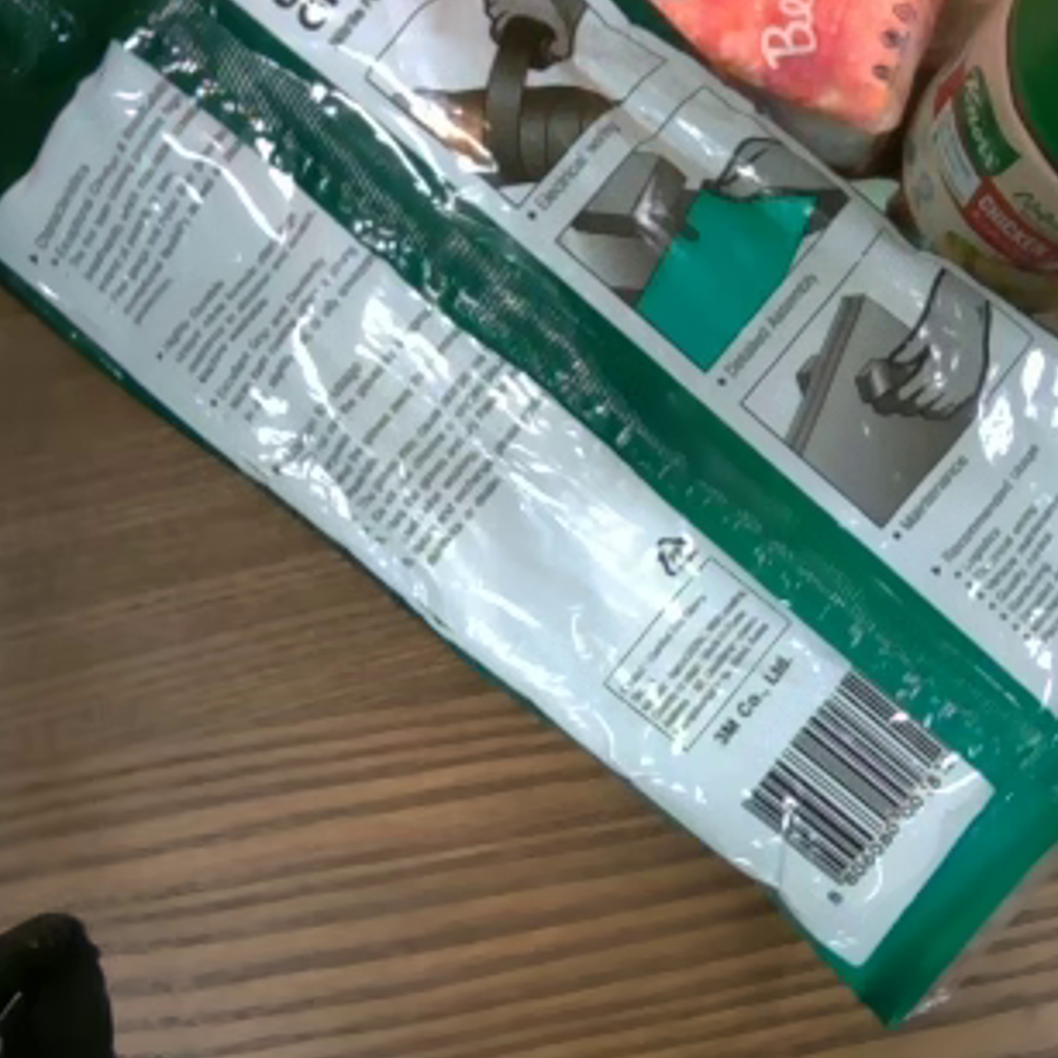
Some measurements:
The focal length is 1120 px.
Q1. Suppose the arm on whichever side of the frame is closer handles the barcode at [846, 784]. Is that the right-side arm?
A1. yes

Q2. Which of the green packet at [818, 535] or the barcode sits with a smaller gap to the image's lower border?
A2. the barcode

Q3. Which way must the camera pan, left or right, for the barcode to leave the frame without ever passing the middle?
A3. left

